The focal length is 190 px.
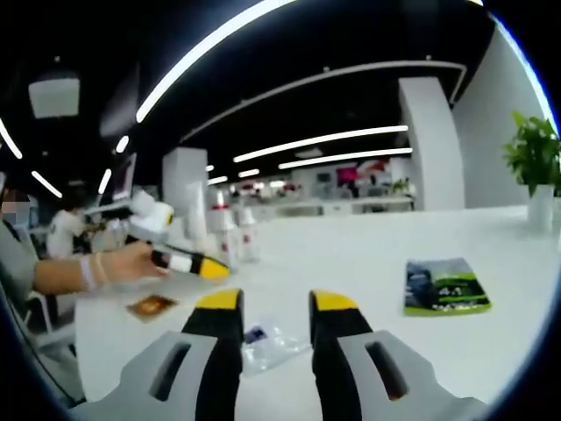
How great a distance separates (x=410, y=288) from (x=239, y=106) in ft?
11.572

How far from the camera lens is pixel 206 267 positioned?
0.270 meters

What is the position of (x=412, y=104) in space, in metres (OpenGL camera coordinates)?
(1.907, 1.510, -1.813)

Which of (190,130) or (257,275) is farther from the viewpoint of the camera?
(190,130)

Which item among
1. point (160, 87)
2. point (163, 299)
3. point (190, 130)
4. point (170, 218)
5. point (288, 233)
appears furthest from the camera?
point (190, 130)

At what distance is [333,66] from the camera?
79.18 inches

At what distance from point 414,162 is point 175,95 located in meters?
4.266

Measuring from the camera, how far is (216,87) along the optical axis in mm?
2608

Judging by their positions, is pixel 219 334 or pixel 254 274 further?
pixel 254 274

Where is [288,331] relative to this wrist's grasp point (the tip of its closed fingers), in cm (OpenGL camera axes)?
(-0.1, -6.6, -3.2)

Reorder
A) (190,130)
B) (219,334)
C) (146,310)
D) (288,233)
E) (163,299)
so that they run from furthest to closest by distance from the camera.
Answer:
(190,130) → (288,233) → (163,299) → (146,310) → (219,334)

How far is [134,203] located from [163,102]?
376.0 cm

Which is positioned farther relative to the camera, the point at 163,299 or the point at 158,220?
the point at 158,220

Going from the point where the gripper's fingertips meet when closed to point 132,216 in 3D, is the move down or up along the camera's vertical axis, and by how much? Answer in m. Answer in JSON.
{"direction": "up", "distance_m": 0.047}

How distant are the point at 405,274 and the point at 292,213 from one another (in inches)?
114.31

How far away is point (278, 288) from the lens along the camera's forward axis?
0.260 meters

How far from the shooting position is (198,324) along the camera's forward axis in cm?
6.5

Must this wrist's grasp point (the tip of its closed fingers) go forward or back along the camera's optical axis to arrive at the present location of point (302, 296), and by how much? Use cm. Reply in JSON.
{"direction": "forward", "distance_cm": 10.3}

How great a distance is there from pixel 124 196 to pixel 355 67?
9.615 feet

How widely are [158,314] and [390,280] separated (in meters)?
0.327

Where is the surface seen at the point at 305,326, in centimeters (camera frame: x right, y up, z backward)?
(2.8, -11.9, -16.5)

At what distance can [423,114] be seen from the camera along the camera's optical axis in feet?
5.726

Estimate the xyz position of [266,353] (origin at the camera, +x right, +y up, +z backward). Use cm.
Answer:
(-1.0, -12.5, -12.9)

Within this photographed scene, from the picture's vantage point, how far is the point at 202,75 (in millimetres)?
2230

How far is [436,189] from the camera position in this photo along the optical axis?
1822 millimetres

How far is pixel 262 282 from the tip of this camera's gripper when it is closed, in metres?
0.174

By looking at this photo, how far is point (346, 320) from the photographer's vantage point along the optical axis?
7.4 cm
